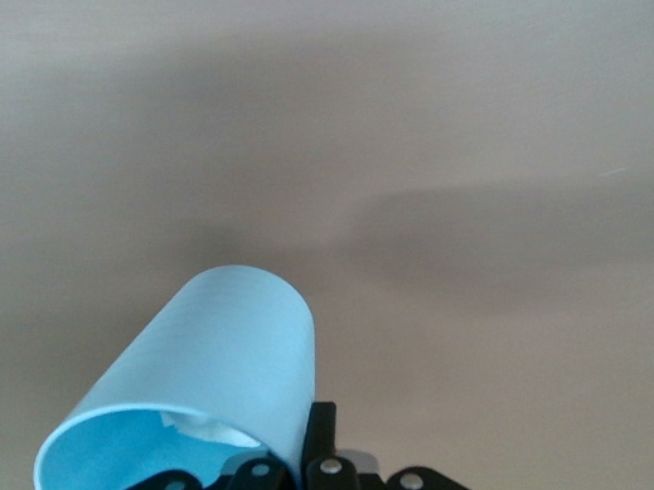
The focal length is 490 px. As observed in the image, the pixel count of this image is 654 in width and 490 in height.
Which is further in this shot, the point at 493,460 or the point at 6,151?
the point at 493,460

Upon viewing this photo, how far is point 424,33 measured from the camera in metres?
0.224

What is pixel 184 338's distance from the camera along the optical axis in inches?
5.33

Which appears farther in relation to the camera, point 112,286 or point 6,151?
point 112,286

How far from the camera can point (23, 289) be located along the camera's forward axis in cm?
31.5

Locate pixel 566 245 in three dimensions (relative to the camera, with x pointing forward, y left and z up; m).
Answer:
(0.262, -0.131, 0.000)

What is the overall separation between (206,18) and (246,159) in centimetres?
7.0

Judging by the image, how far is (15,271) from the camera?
0.309 metres

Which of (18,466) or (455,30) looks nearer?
(455,30)

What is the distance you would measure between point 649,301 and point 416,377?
0.143 m

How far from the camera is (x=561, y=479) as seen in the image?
1.115 feet

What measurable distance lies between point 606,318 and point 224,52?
25.6 cm

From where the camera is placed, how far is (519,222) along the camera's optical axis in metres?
0.259

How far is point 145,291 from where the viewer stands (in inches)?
12.02

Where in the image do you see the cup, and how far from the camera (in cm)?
(207, 352), 13.1 cm

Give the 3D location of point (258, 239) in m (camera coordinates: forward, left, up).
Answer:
(0.281, 0.039, 0.003)

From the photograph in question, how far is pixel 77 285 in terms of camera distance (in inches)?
12.16

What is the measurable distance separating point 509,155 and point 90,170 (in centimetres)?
22.6
